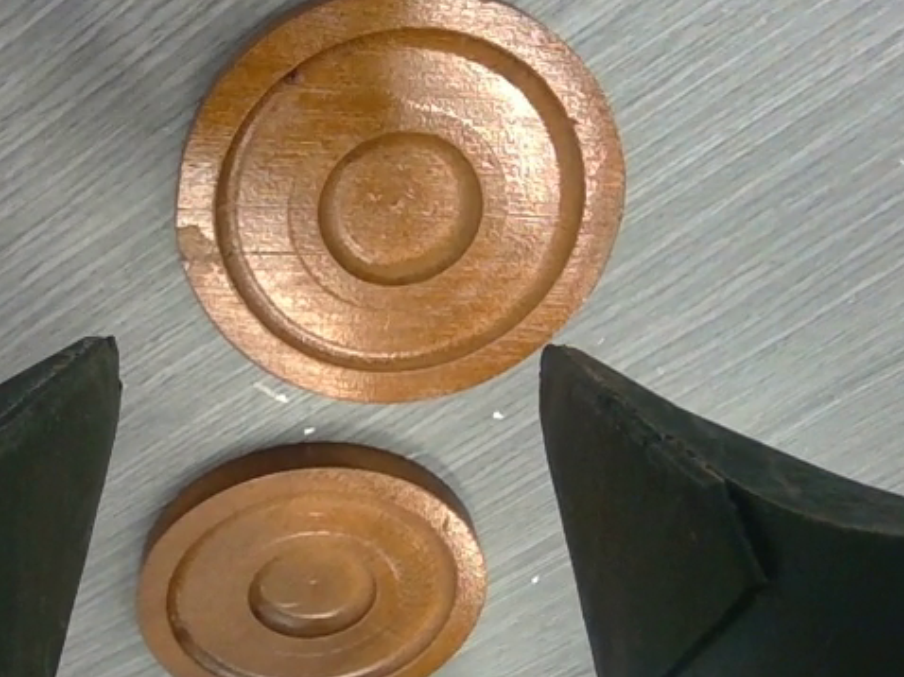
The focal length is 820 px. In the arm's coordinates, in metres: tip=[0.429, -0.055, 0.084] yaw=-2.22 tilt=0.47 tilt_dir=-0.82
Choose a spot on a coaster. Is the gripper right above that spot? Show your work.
Coaster: pixel (403, 173)
Going straight down, the gripper lands at: (310, 239)
Gap right in the picture ≈ 0.023 m
Gap up in the picture ≈ 0.016 m
Picture right, in the arm's axes = (cos(yaw), sin(yaw)) = (cos(-2.22), sin(-2.22)) = (-0.605, -0.797)
Picture up, in the arm's axes = (-sin(yaw), cos(yaw)) = (0.797, -0.605)
Move = gap right · picture right + gap up · picture up = 0.023 · (-0.605, -0.797) + 0.016 · (0.797, -0.605) = (-0.001, -0.028) m
Target = tip + move = (0.429, -0.055) + (-0.001, -0.028) = (0.428, -0.083) m
Distance to move = √((-0.001)² + (-0.028)²) = 0.028 m
Lined up (within 0.02 m)? 0.028 ≥ 0.02, so no
